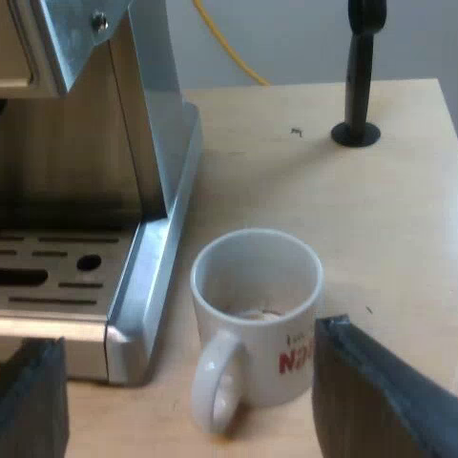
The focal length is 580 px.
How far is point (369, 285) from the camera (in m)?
0.469
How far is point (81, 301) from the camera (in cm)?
41.2
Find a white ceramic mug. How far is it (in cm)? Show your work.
Pixel: (257, 279)
Edges: (256, 229), (258, 405)
Span in the image = sqrt((258 - 256)^2 + (405 - 229)^2) = 176 px
Real span ≈ 11.9 cm
Depth = focal length * real span / span in the image = 580 * 11.9 / 176 = 39.2 cm
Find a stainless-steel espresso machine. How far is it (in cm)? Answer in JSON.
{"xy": [31, 134], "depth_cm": 43.6}
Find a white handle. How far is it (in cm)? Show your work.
Pixel: (218, 376)
Edges: (207, 431), (230, 334)
Span in the image = sqrt((230 - 207)^2 + (431 - 334)^2) = 100 px
Real span ≈ 6.1 cm
Depth = focal length * real span / span in the image = 580 * 6.1 / 100 = 35.4 cm
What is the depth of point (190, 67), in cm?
123.2
